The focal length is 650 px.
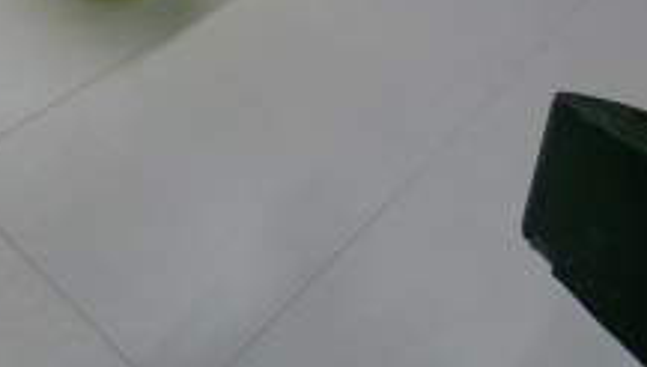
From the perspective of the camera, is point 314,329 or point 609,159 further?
point 314,329

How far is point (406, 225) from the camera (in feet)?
0.59

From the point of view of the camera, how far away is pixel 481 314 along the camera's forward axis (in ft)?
0.54

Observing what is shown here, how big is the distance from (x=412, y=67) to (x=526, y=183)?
5.3cm

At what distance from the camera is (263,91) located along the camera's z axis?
0.20m

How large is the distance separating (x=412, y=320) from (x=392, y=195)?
0.124 feet

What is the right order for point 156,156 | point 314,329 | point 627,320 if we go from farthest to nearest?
point 156,156 → point 314,329 → point 627,320

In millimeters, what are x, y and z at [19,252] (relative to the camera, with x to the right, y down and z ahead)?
(-75, 17, 150)

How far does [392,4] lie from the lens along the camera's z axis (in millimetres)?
241

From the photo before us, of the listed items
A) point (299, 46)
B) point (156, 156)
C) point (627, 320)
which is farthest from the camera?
point (299, 46)

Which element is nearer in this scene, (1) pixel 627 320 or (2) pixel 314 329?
(1) pixel 627 320

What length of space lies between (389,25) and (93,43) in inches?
4.02

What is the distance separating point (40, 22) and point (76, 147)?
59 mm

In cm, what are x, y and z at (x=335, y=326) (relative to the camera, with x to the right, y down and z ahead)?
(0.2, 3.4, 15.5)

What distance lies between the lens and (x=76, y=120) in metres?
0.18

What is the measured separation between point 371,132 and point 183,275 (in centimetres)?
7.4

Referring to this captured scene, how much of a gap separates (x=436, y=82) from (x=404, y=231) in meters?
0.06

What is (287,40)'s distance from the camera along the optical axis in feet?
0.72

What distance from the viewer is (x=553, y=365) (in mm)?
162

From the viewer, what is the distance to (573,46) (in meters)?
0.24

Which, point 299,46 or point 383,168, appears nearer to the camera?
point 383,168

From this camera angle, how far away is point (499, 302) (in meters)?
0.17

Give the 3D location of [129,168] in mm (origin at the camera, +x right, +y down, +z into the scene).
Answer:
(-54, -4, 173)
